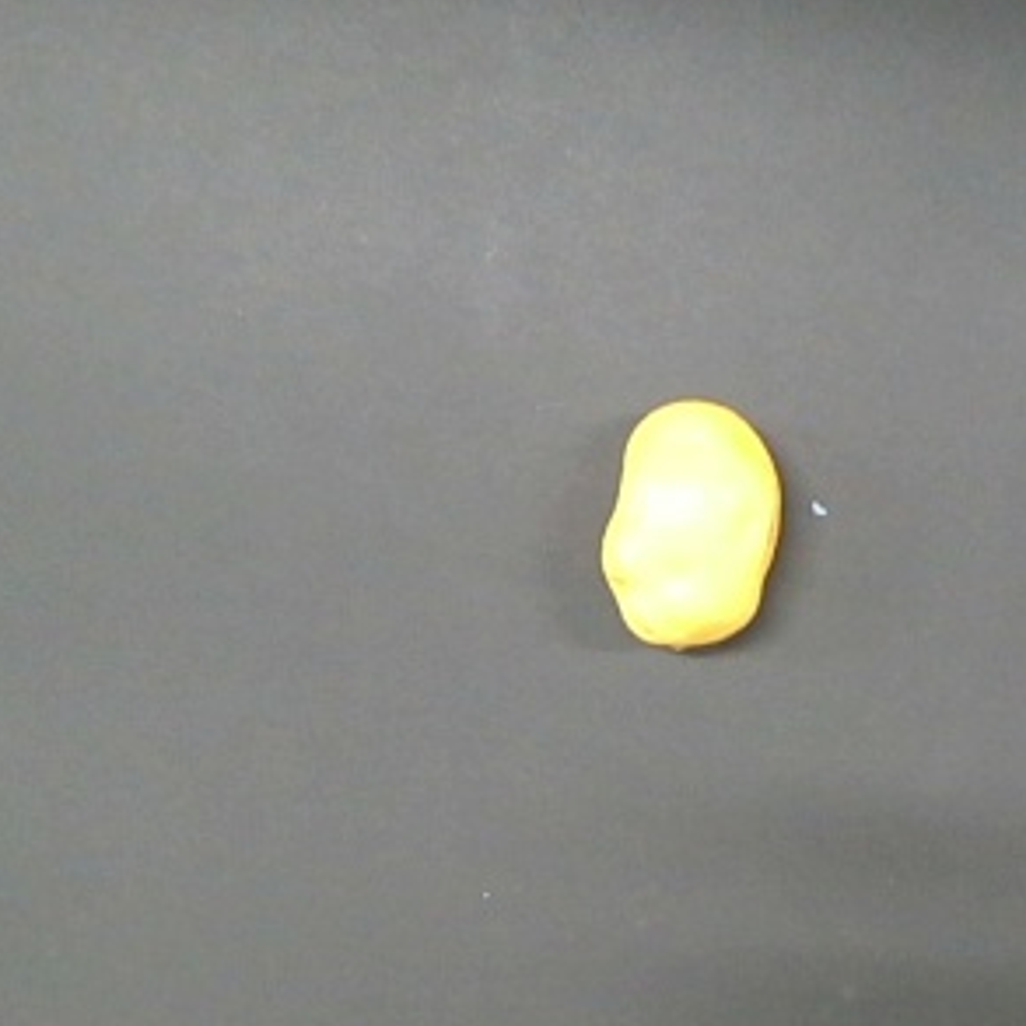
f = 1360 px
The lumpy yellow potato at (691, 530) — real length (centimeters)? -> 9.2 cm
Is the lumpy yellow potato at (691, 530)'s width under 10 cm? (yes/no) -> yes
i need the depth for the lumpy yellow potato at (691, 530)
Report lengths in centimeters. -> 50.1 cm
